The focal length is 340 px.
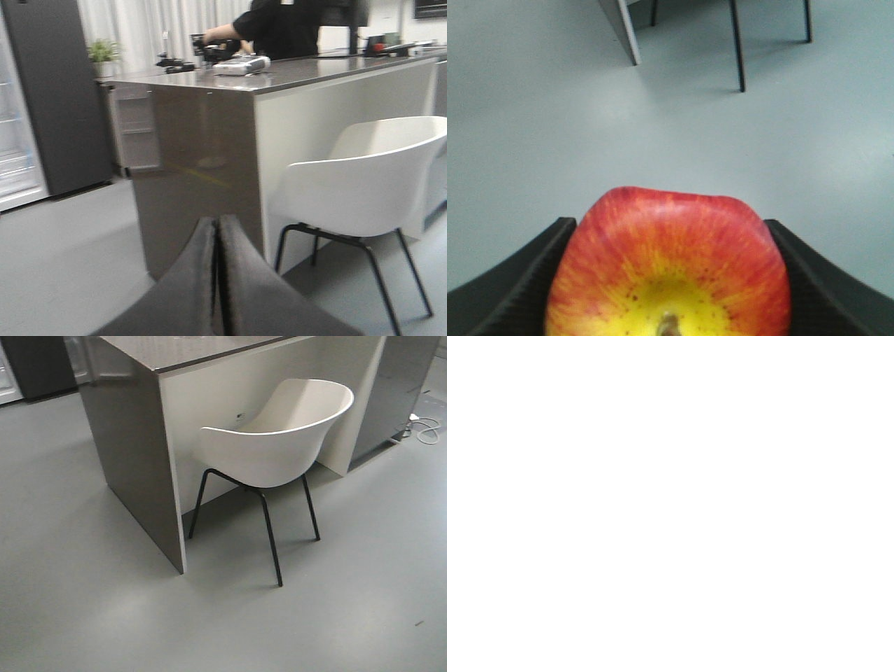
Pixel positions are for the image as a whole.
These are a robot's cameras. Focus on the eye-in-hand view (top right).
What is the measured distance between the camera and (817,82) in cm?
129.8

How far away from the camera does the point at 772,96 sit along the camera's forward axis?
1.29 m

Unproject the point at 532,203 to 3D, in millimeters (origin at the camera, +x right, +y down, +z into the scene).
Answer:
(-474, 164, 1203)

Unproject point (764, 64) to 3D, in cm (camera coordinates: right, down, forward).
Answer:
(37.0, -36.0, 135.0)

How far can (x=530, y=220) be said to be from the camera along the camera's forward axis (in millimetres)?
1180

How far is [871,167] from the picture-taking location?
3.752 ft

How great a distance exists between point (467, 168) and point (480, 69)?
1.450ft

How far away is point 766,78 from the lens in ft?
4.34

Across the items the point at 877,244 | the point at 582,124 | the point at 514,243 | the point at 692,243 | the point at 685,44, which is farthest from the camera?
the point at 685,44

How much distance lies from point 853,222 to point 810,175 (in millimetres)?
189

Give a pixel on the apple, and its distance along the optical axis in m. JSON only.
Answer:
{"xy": [668, 270], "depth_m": 0.095}

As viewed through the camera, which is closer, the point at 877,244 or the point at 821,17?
the point at 877,244

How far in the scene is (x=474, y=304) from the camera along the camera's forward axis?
7.6cm

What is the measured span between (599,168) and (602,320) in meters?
1.17

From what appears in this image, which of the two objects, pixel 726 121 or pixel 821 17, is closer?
pixel 726 121

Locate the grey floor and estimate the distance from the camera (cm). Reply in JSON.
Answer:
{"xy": [530, 126], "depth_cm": 132.4}

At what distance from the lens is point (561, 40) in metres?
1.48

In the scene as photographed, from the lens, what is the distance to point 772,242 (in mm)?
104

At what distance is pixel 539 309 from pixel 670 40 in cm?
143.8
